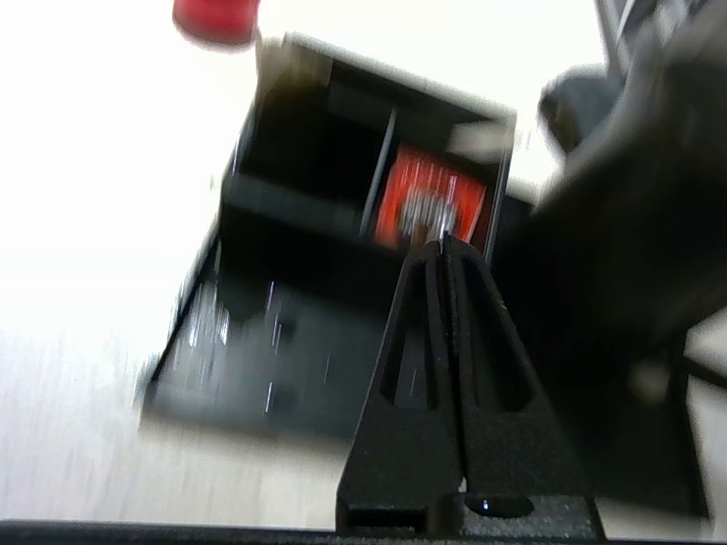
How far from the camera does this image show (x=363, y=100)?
1.034ft

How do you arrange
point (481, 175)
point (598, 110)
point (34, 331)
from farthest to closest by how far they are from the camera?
point (598, 110) → point (481, 175) → point (34, 331)

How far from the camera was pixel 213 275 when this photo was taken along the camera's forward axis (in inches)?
11.96

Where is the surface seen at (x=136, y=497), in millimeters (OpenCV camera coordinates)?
(-107, 107, 238)

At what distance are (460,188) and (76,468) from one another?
0.865 feet

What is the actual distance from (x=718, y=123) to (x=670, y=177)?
3.0 cm

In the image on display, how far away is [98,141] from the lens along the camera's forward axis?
1.114 feet

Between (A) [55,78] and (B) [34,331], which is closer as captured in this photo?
(B) [34,331]

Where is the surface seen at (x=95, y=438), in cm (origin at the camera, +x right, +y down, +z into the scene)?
(-13.0, 8.1, 24.8)

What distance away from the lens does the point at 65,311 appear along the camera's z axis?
0.277 m

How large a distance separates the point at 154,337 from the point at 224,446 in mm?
73

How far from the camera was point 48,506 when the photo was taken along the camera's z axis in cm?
23.0

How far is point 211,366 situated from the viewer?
0.913ft

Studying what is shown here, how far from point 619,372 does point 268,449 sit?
0.245 m

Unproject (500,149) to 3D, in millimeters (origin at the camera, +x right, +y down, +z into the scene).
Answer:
(91, -82, 318)

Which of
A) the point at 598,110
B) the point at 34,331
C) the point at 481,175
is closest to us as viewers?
the point at 34,331

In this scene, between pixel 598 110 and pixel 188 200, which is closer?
pixel 188 200

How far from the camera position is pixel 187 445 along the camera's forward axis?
0.255 meters

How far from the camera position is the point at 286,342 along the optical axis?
294 millimetres

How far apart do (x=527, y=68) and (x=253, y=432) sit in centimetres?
45.5

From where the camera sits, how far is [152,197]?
0.325 meters

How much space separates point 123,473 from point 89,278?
0.366 ft
